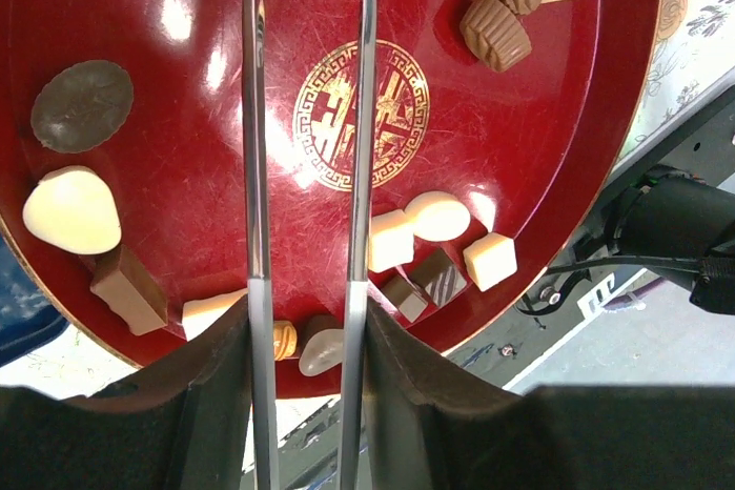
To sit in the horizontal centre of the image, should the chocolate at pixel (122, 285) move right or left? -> right
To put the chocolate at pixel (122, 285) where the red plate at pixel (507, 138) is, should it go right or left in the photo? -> right
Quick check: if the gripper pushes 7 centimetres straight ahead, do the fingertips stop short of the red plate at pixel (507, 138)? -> yes
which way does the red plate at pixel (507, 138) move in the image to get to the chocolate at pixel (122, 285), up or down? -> down
